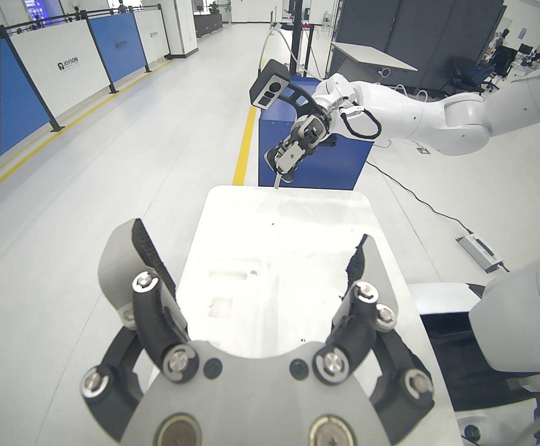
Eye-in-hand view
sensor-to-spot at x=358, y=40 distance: 308 centimetres
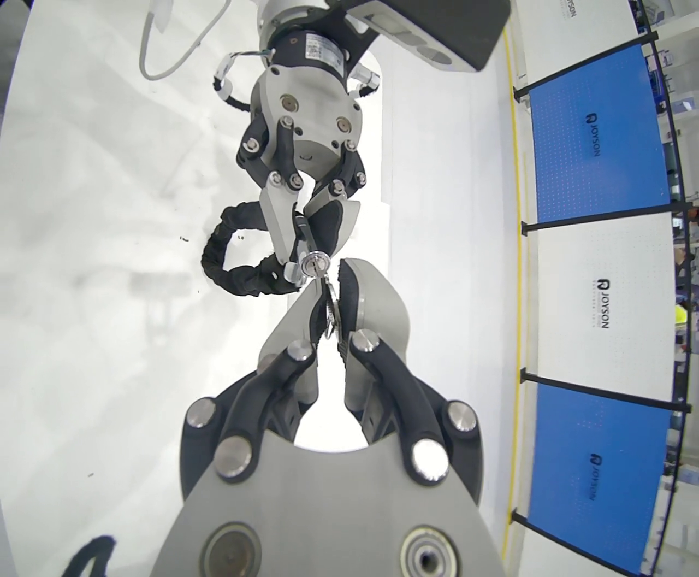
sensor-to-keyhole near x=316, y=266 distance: 16 centimetres
